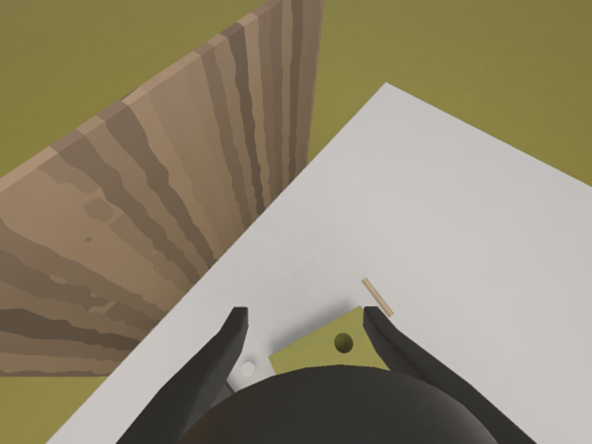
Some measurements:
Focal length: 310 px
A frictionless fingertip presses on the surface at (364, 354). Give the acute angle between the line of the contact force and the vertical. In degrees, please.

0

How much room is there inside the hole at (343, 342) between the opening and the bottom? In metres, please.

0.05

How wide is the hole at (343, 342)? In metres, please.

0.03

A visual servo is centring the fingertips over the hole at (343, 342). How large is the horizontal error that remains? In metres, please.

0.07

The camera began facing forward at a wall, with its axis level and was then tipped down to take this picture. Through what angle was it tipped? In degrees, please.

63

